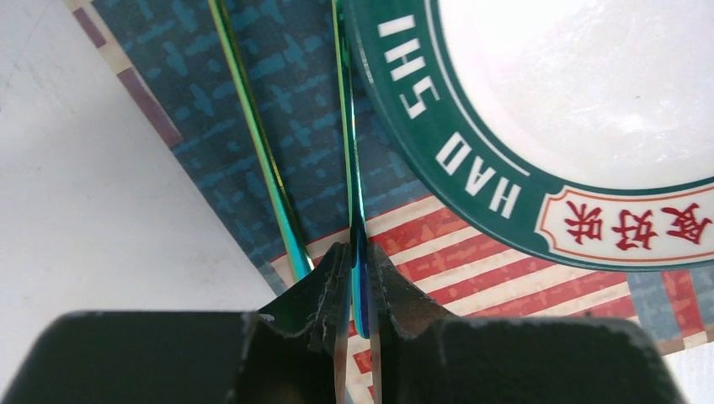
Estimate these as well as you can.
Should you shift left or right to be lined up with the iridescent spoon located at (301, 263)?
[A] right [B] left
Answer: B
